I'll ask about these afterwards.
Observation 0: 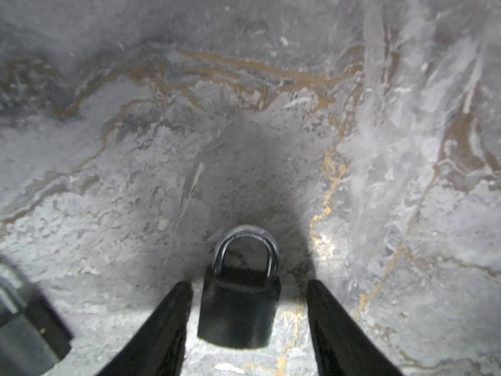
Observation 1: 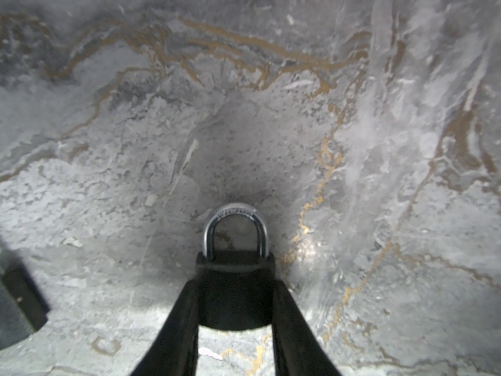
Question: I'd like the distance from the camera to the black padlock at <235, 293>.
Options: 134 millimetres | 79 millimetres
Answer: 79 millimetres

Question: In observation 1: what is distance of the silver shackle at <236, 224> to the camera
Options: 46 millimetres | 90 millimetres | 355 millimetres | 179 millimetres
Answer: 90 millimetres

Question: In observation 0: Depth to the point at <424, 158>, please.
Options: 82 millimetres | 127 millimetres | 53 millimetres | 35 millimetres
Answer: 82 millimetres

